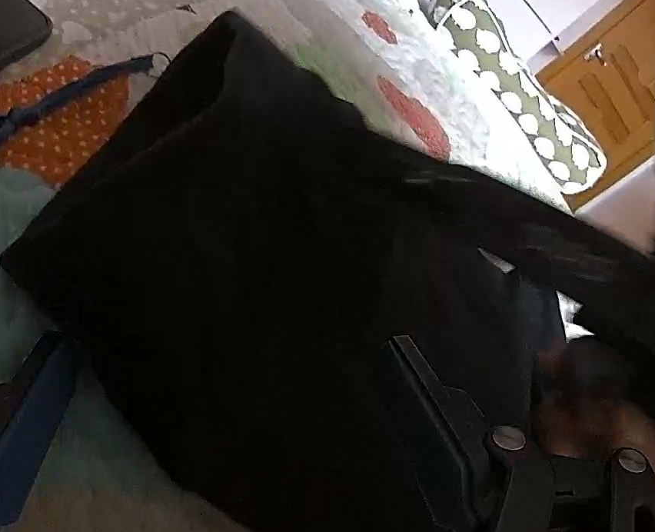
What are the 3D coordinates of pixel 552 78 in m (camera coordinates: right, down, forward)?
(1.473, -1.109, 2.579)

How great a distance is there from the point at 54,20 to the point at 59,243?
4.48 inches

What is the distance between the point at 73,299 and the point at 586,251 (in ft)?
0.43

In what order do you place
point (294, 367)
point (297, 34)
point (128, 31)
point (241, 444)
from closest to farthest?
1. point (241, 444)
2. point (294, 367)
3. point (128, 31)
4. point (297, 34)

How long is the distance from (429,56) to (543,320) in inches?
13.16

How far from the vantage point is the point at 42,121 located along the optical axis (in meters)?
0.13

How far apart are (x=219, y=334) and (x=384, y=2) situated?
53.9cm

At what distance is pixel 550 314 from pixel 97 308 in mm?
304

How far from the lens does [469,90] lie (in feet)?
1.87

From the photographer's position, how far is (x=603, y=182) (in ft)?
9.67

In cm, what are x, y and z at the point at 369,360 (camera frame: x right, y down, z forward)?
(1.6, 3.4, 16.9)

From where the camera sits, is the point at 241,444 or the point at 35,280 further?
the point at 241,444

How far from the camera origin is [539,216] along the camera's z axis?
114mm

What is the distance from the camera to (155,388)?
114mm

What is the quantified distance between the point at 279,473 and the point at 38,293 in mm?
83

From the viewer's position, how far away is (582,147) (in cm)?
72.7

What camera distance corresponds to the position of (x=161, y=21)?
20.1cm

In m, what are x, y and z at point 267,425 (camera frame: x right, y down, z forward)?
(-0.016, 0.046, 0.131)

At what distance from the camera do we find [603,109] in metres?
2.61

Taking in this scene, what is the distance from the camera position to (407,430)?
0.10 metres

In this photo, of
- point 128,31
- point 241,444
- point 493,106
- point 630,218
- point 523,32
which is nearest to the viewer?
point 241,444

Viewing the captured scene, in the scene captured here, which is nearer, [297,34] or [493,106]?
[297,34]

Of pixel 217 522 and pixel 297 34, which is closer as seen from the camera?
pixel 217 522
